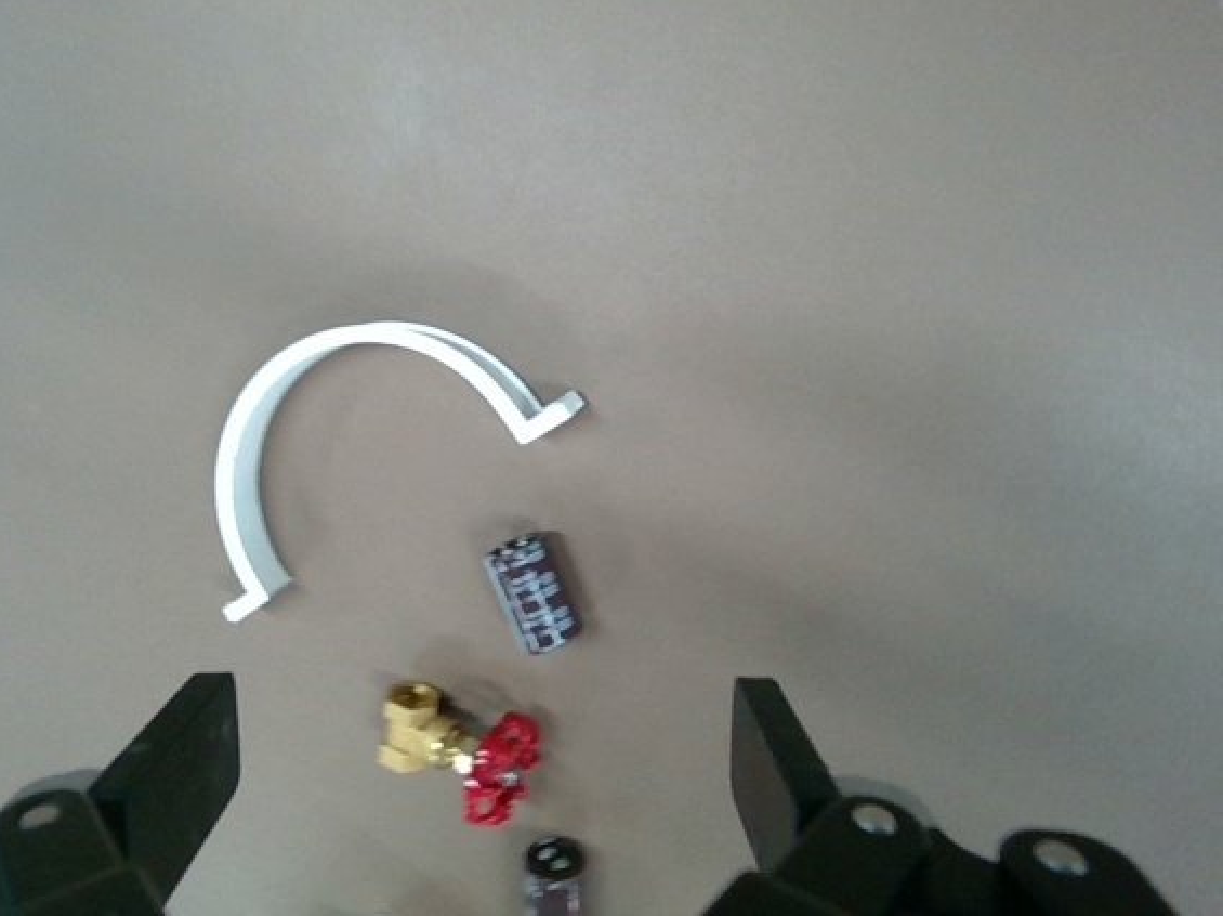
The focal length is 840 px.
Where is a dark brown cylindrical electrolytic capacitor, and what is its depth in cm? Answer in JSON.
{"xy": [557, 860], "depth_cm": 39.4}
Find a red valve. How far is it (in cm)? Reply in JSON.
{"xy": [509, 752], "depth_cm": 36.9}
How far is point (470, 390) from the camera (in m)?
0.380
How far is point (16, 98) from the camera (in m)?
0.405
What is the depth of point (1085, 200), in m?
0.315
